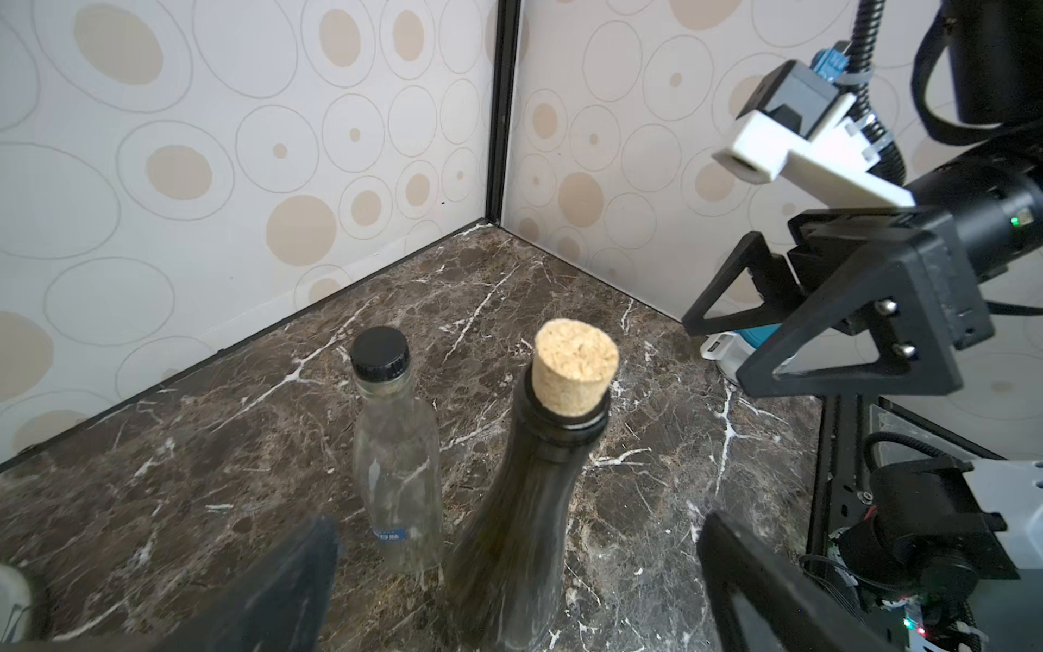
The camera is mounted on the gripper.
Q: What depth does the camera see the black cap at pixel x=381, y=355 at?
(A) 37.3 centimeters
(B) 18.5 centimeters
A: B
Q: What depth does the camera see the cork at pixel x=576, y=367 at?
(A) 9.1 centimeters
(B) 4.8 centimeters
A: A
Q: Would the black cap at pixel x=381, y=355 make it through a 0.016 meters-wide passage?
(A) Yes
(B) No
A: B
